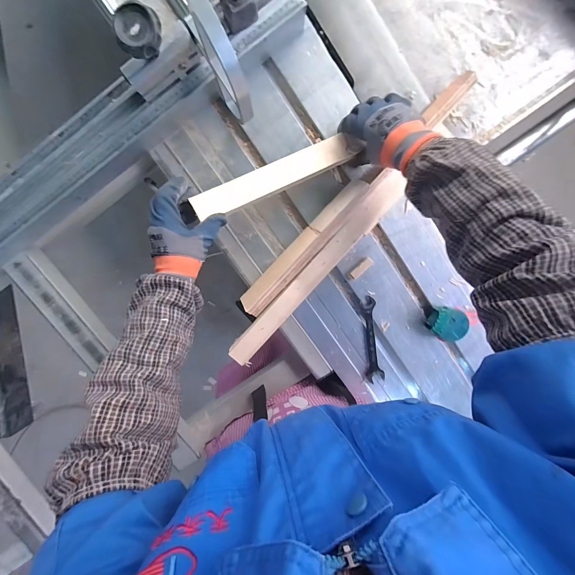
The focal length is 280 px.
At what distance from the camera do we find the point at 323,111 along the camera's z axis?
0.495 m

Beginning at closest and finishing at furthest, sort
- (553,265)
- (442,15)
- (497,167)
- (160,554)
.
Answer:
1. (160,554)
2. (553,265)
3. (497,167)
4. (442,15)

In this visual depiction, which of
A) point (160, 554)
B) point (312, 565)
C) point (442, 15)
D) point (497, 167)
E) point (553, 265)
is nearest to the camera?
point (312, 565)

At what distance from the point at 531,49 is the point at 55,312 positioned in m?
0.967

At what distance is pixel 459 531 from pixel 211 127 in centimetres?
58.7

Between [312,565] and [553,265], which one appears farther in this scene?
[553,265]

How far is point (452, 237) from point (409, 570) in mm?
319

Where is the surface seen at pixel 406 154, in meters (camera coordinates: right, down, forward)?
(0.160, -0.179, 0.382)

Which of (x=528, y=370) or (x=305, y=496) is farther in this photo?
(x=528, y=370)

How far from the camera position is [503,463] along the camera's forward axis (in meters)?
0.190

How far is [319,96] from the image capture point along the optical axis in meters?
0.492

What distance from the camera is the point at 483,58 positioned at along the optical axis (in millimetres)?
485

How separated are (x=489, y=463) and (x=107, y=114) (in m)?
0.624

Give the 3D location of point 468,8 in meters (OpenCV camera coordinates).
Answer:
(0.303, -0.467, 0.474)

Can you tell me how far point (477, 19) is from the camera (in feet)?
1.555

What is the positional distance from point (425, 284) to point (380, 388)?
0.226 m

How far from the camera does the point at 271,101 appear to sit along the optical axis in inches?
19.60

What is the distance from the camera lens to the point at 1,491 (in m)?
0.591

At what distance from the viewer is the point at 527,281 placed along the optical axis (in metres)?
0.273

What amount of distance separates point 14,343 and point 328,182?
45.42 inches

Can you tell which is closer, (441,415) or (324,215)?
(441,415)

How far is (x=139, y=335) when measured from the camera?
0.342m

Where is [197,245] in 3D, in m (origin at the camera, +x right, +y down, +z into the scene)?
(-0.125, -0.059, 0.394)
